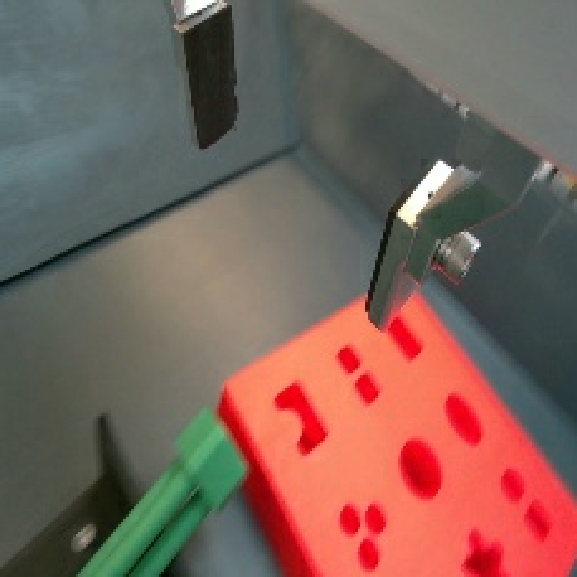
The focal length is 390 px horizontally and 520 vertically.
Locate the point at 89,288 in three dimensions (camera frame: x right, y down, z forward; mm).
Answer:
(-189, 0, 365)

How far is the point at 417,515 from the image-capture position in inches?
11.70

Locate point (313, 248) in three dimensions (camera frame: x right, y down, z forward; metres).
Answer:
(0.031, -0.038, 0.491)

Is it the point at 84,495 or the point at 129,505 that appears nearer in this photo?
the point at 129,505

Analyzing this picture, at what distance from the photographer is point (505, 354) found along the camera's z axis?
49.5 cm

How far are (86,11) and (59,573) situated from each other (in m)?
0.379

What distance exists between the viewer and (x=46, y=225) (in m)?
0.358

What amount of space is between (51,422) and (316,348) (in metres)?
0.217

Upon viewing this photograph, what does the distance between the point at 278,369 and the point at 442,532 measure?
0.152 metres

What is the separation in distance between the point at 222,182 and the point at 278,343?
0.191 metres

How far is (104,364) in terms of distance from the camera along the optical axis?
1.093 feet

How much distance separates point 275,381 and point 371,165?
0.318m

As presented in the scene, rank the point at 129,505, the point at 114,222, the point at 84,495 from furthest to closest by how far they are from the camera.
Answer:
the point at 114,222 > the point at 84,495 > the point at 129,505

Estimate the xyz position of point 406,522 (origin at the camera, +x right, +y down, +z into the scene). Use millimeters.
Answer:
(86, 129, 292)

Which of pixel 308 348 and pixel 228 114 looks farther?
pixel 308 348

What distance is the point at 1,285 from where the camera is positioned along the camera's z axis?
1.106 feet

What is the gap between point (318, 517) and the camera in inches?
10.76

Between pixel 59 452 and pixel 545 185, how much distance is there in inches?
20.18

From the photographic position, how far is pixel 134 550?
7.95 inches

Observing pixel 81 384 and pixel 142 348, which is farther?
pixel 142 348

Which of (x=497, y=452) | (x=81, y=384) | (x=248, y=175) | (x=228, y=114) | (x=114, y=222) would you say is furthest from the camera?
(x=248, y=175)

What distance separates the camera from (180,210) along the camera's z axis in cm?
45.4

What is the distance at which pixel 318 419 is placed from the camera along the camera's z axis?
31.3 centimetres
